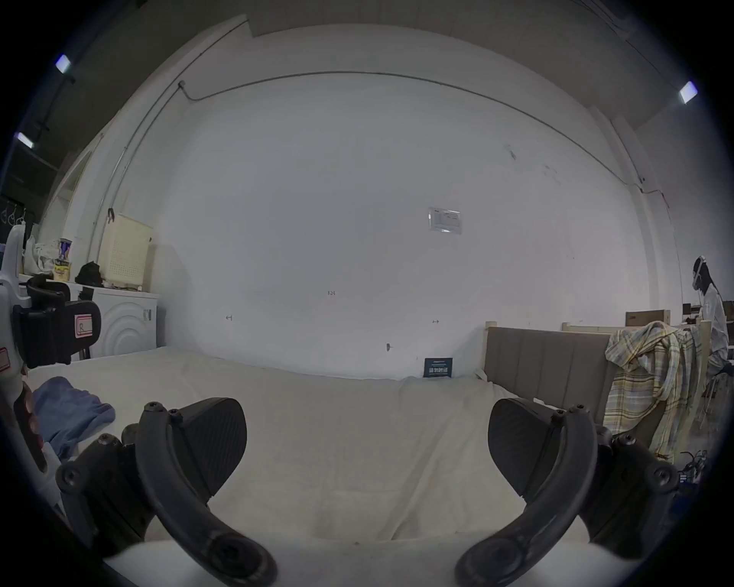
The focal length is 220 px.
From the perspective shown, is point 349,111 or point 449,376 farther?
point 349,111

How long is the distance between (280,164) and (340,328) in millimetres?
1212

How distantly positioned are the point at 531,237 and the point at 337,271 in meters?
1.464

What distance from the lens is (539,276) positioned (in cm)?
128.7

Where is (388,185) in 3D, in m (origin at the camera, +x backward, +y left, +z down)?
(-1.302, -0.143, -0.704)

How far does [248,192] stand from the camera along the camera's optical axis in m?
1.270

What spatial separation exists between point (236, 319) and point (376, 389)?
935 millimetres

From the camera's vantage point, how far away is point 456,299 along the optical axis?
49.06 inches

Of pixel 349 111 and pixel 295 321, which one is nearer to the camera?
pixel 295 321

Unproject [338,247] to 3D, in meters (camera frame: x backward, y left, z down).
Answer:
(-1.250, 0.167, -0.270)

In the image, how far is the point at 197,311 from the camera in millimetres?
1184

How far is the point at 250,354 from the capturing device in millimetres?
1167

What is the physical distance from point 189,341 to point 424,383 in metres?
1.540

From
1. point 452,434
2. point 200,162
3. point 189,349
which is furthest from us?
point 200,162

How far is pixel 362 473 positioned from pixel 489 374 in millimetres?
967

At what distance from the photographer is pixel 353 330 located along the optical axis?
1206 millimetres

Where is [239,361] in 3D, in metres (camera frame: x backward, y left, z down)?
(-1.159, 0.794, 0.419)

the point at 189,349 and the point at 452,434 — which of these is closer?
the point at 452,434

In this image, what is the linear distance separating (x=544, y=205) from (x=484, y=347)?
1.372 metres

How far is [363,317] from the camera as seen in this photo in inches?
47.85

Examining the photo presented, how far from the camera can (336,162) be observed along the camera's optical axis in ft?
4.293

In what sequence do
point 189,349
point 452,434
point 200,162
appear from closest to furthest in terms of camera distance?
point 452,434, point 189,349, point 200,162

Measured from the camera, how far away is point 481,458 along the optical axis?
0.383m
